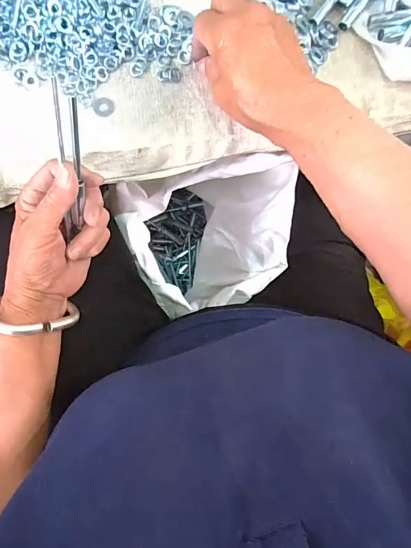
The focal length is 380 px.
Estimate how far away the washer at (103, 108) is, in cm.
35.9
